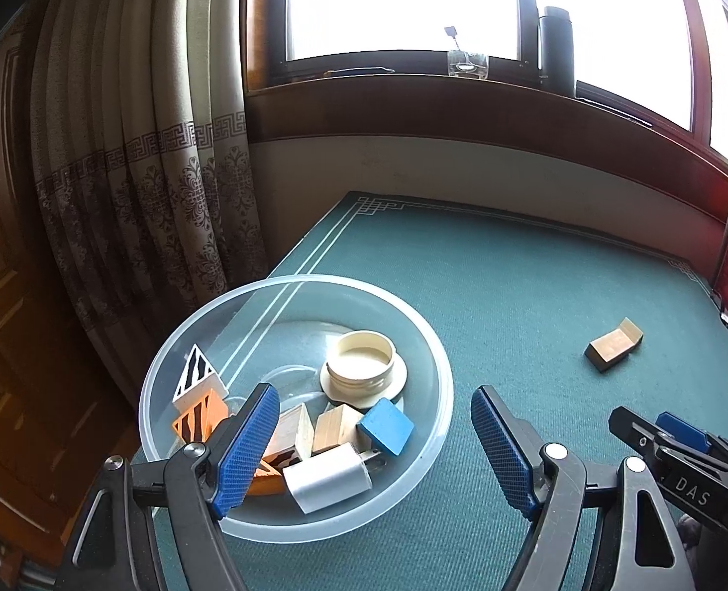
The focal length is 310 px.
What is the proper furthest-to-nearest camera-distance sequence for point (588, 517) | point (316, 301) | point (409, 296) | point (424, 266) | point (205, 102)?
point (205, 102) → point (424, 266) → point (409, 296) → point (316, 301) → point (588, 517)

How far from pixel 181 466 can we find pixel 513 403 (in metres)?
0.220

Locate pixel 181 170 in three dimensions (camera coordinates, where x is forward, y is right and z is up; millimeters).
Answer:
(450, -332, 228)

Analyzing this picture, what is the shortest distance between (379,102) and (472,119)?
0.159m

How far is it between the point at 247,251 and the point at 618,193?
2.517ft

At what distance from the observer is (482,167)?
18.46 inches

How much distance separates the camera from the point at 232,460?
0.071 m

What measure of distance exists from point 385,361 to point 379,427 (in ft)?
0.187

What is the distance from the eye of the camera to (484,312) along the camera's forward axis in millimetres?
291

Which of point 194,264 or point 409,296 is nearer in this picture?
point 409,296

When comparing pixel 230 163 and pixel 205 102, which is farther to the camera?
pixel 230 163

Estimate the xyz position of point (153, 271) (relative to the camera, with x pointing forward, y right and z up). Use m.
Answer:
(0.679, -0.565, 0.069)

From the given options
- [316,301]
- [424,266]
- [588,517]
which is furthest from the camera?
[424,266]

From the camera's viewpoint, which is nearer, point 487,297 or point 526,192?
point 487,297

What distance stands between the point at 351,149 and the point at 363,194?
89mm

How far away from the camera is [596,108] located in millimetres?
328

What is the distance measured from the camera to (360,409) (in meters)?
0.203

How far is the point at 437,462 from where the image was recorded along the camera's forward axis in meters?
0.174

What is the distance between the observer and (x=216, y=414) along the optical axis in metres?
0.174

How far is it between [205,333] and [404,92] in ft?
1.516

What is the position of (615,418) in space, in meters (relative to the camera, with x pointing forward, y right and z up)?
(0.130, 0.156, -0.075)

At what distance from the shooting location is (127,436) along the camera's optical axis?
0.806 m

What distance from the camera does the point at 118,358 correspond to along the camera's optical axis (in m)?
0.693
